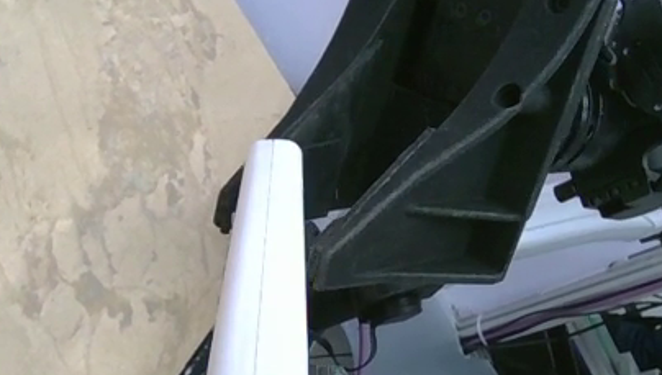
### Of the surface at (x=66, y=135) and the surface at (x=387, y=72), is the latter farther from the camera?
a) Yes
b) No
b) No

### Of the surface at (x=212, y=154) and the surface at (x=344, y=63), is the latter farther from the camera?
a) No
b) Yes
a) No

### Of the surface at (x=436, y=221) and the surface at (x=392, y=298), is the latter farther from the camera?
a) No
b) Yes
b) Yes

### Range to the surface at (x=199, y=225)?
a) 0.965 m
b) 0.566 m
b) 0.566 m

### Say how far the surface at (x=66, y=135) is from the surface at (x=387, y=72).
a) 0.163 m
b) 0.582 m
c) 0.308 m
d) 0.087 m
c) 0.308 m

